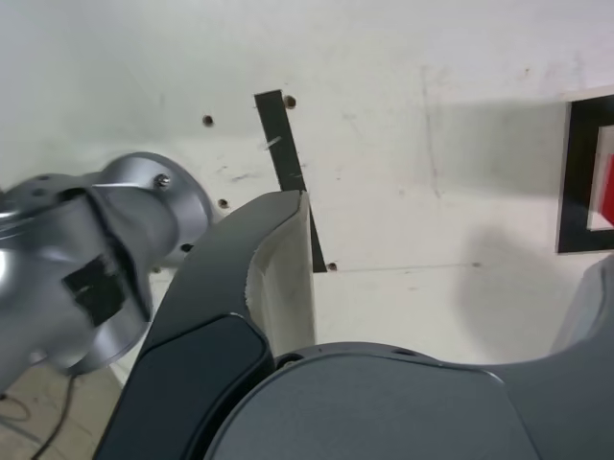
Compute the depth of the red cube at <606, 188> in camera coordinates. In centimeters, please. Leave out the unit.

23.5

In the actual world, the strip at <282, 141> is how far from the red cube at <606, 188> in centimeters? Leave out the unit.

21.4

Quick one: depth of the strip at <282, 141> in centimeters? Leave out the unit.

27.0

